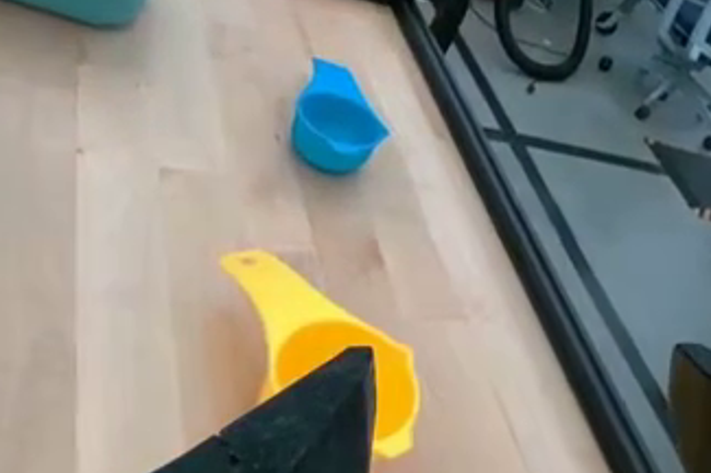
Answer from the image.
Which is closer to the gripper's jaws: the small blue cup at pixel (340,128), or the yellow cup at pixel (313,331)?
[1] the yellow cup [2] the small blue cup
1
